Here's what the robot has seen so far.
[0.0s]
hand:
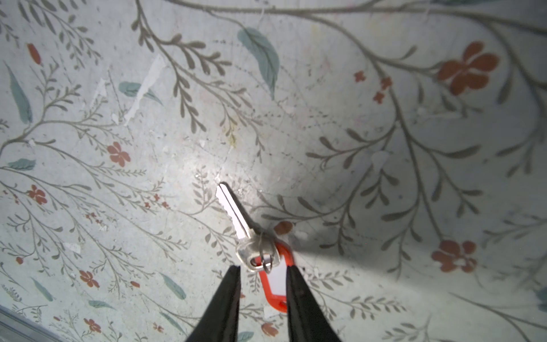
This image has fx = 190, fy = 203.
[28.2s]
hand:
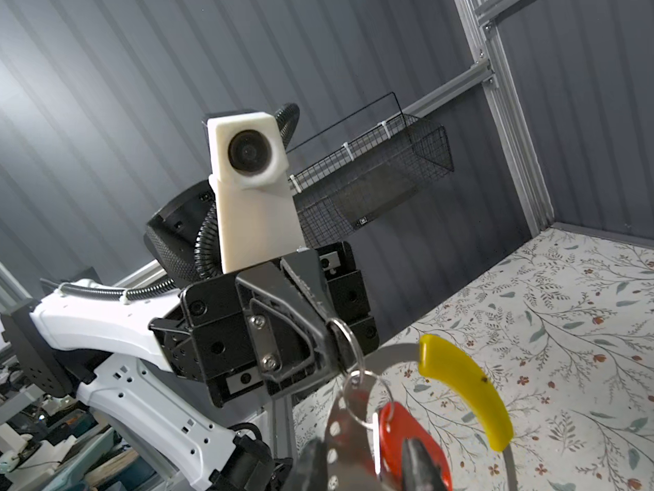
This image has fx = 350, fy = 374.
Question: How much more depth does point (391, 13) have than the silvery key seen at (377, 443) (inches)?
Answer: 23.6in

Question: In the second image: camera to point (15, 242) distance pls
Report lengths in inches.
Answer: 26.6in

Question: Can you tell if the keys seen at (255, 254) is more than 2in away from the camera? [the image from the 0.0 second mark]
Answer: Yes

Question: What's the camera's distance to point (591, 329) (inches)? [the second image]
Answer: 19.2in

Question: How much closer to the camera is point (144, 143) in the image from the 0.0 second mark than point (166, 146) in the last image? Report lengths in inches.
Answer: 22.7in

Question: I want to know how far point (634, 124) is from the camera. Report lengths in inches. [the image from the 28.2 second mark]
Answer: 20.8in

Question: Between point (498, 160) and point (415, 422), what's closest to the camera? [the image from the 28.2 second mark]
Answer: Point (415, 422)

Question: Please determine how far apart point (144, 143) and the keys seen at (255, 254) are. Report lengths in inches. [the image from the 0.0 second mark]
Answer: 3.2in

